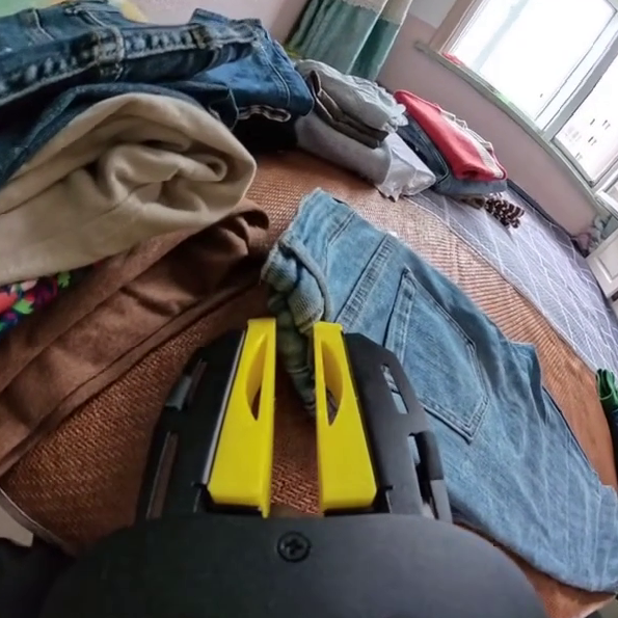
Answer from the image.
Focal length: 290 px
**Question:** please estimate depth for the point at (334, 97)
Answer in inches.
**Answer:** Maybe 27.7 in.

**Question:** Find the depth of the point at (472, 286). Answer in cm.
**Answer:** Approximately 77.3 cm.

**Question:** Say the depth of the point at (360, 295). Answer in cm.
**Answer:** The camera is 42.7 cm from the point at (360, 295).

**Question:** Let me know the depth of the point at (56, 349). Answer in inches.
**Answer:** Maybe 8.8 in.

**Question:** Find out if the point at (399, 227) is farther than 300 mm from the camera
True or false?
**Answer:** True.

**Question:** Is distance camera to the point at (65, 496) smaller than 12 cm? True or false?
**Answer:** False.

